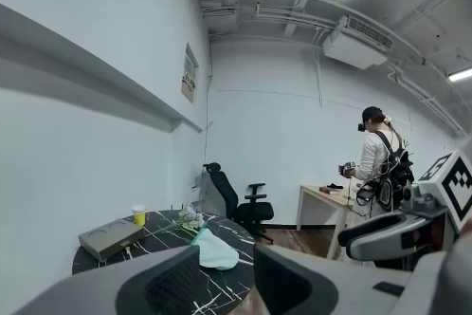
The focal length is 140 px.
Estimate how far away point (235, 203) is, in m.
1.942
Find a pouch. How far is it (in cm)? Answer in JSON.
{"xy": [217, 254], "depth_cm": 46.0}
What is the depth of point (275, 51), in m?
1.766
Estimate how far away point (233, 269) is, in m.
0.452
